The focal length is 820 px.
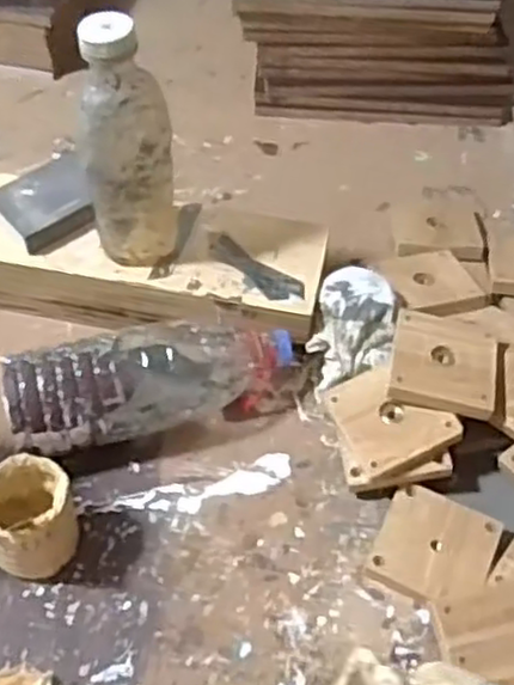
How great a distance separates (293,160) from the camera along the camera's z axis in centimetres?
91.7

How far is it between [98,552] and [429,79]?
0.640 meters

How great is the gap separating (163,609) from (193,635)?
0.099 feet

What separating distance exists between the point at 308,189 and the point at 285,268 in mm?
202

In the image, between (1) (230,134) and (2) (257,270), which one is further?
(1) (230,134)

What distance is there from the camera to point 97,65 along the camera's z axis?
0.571 m

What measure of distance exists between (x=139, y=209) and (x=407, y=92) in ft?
1.416

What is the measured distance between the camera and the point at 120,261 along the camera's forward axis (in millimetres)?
710

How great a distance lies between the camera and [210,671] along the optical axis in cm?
57.2

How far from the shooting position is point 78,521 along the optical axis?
2.086 feet

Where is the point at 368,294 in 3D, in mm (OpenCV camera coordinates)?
(95, -41, 696)

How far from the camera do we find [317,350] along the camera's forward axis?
0.715 m

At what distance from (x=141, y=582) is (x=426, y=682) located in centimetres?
33.3

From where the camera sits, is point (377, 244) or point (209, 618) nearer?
point (209, 618)

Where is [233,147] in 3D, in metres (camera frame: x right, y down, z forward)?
(-0.027, -0.221, 0.918)

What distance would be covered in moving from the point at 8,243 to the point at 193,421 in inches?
8.96

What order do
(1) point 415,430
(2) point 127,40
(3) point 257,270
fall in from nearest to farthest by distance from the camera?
(2) point 127,40, (1) point 415,430, (3) point 257,270

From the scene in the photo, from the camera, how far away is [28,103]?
955mm

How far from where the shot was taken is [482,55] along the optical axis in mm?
913

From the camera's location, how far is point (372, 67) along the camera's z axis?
0.927 meters

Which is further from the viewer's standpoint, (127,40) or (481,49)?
(481,49)

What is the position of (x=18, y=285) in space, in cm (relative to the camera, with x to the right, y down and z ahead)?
(-21.8, -5.3, 73.7)

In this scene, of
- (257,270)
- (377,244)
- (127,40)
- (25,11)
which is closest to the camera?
(127,40)
